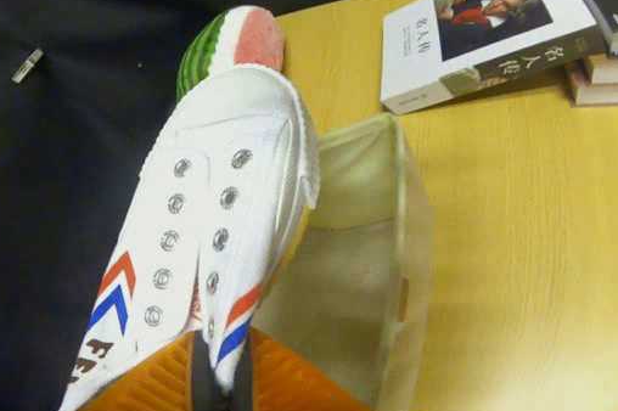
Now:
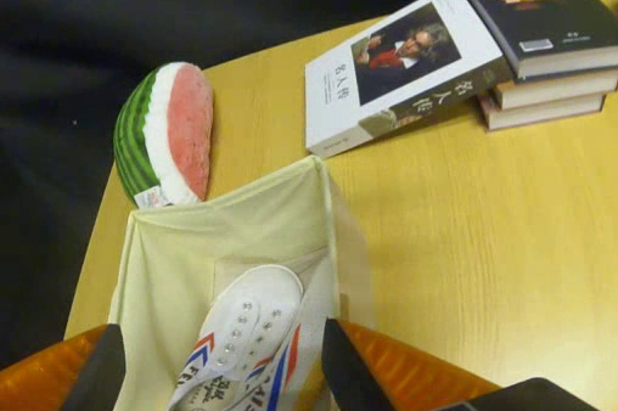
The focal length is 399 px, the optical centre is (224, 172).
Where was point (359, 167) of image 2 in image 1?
[436, 129]
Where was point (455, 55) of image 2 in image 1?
[546, 18]
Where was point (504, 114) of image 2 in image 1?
[592, 90]
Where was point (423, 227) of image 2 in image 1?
[497, 202]
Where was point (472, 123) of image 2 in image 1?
[558, 95]
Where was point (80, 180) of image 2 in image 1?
[141, 122]
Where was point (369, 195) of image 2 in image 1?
[443, 161]
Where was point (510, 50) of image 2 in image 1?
[603, 20]
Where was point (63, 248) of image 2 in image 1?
[118, 195]
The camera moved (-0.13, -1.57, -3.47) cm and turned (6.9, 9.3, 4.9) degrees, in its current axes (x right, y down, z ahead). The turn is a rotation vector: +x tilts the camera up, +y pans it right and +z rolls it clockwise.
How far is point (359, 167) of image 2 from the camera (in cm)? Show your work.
In image 1: (436, 129)
Lens distortion: too large to triangulate
Depth ≈ 49.0 cm
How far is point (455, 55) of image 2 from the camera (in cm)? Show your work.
In image 1: (546, 18)
Lens distortion: too large to triangulate
Depth ≈ 36.9 cm
